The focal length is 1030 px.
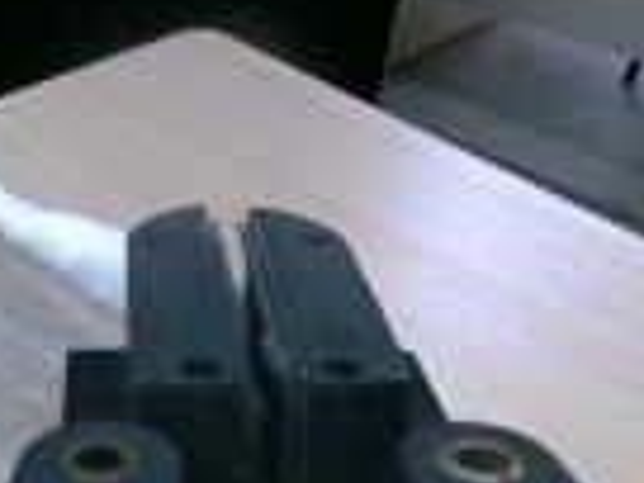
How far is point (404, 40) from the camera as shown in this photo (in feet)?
7.628

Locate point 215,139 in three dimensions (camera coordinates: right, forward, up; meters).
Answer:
(-0.072, 0.678, 0.067)

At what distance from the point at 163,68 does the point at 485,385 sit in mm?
380

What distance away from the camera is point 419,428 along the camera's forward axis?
78 millimetres

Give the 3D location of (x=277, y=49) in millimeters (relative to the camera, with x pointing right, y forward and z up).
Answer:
(-67, 1436, 266)

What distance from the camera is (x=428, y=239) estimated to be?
59.3 centimetres

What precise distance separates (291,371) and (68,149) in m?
0.605

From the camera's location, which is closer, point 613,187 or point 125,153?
point 125,153

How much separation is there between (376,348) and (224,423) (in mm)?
14

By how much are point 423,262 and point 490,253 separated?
0.037 meters

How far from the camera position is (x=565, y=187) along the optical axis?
6.247 ft

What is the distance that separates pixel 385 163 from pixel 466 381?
0.198m

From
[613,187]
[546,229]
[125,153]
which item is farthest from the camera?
[613,187]

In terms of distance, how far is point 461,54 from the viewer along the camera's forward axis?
232.5 cm

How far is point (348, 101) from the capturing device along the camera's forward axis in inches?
28.56

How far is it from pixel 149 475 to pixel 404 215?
0.549 meters

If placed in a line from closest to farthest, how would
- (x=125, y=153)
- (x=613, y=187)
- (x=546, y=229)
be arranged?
1. (x=546, y=229)
2. (x=125, y=153)
3. (x=613, y=187)

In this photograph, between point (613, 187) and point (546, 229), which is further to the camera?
point (613, 187)

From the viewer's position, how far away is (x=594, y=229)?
23.96 inches

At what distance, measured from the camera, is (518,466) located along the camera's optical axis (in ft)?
0.243

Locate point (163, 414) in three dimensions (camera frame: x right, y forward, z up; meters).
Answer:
(-0.012, 0.078, -0.013)

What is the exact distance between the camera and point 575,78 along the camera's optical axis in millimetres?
2247
